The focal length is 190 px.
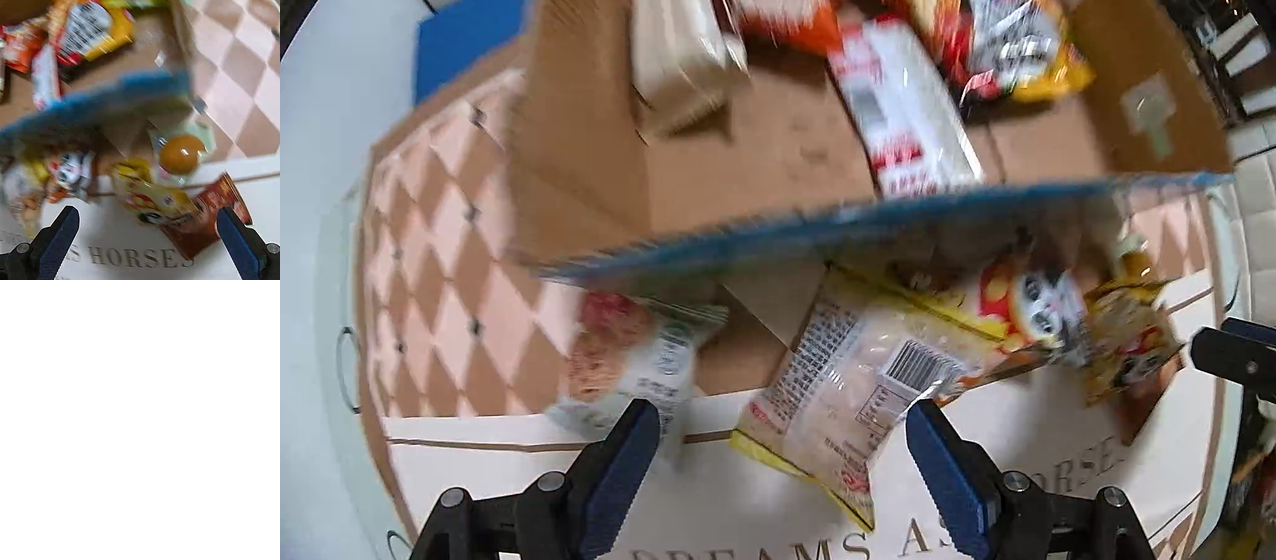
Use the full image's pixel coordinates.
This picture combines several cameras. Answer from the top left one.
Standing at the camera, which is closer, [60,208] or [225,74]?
[225,74]

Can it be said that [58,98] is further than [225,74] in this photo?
Yes

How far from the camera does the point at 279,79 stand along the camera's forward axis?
156mm

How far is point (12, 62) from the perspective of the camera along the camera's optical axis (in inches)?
8.65

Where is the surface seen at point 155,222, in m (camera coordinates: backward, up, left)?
(-0.178, -0.083, -0.015)

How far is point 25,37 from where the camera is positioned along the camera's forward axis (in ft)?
0.67

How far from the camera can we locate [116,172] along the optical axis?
0.18 metres

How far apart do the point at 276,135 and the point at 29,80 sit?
0.32 m

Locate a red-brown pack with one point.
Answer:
(213, 218)

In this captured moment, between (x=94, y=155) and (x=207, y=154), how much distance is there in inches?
4.68

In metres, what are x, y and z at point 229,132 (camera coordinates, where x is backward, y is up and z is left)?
(-0.172, 0.009, -0.087)

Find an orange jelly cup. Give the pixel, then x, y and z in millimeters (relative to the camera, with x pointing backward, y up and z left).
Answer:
(179, 153), at (-166, -12, -35)

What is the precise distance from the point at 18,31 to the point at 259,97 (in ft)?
1.05

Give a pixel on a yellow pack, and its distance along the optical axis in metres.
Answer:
(152,196), 0.164 metres

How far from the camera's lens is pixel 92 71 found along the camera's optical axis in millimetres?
205

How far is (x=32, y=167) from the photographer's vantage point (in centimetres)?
20.7

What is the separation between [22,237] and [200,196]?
0.29 m

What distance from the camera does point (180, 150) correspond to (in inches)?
6.55

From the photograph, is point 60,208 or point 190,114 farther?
point 60,208

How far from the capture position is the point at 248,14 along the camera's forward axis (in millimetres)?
164
